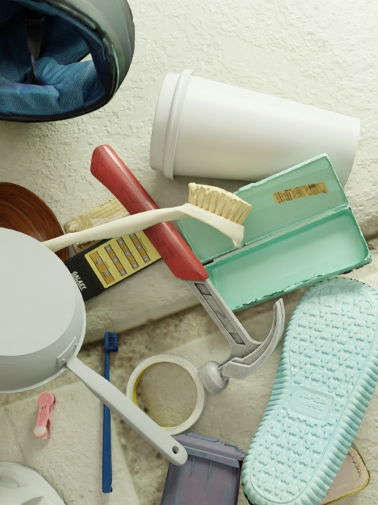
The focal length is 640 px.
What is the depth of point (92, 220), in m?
0.793
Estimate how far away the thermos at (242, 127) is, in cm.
74.9
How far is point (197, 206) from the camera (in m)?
0.687
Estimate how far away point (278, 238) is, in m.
0.705
